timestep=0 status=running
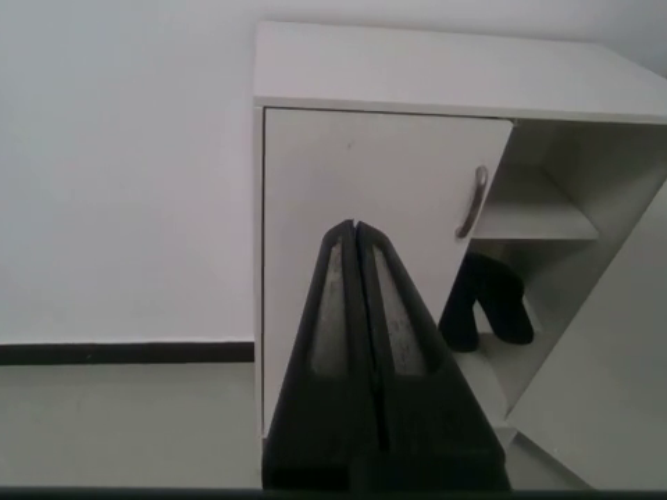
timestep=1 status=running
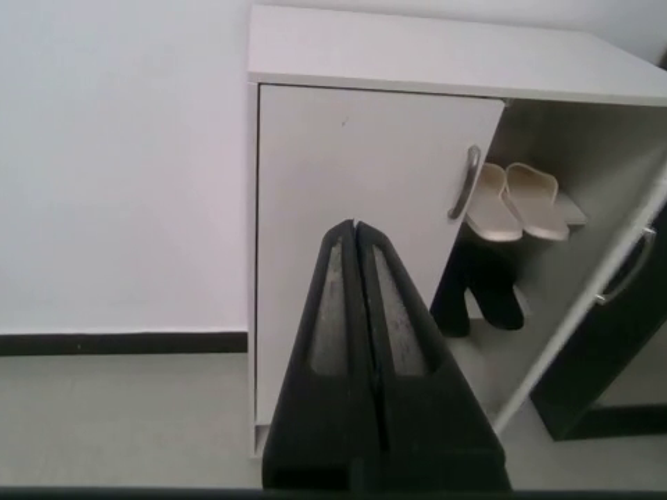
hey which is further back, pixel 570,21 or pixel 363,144 Pixel 570,21 is further away.
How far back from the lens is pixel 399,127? Roughly 51 centimetres from the viewpoint.
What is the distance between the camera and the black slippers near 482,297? It's roughly 92 centimetres from the lens.
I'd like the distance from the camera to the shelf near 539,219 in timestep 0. Its depth is about 76 centimetres.
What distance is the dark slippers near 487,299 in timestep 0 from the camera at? It's roughly 93 centimetres from the lens.
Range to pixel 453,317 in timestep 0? Roughly 87 centimetres from the viewpoint.
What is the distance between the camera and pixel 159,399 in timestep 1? Somewhere near 108 centimetres.
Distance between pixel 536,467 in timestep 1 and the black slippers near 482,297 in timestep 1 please Roughly 50 centimetres in a straight line.
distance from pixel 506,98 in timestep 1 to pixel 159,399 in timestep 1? 98 centimetres or so.
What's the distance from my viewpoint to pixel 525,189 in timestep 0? Approximately 85 centimetres.
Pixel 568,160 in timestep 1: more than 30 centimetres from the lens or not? yes
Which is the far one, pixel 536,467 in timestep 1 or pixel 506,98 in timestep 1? It's pixel 536,467 in timestep 1.
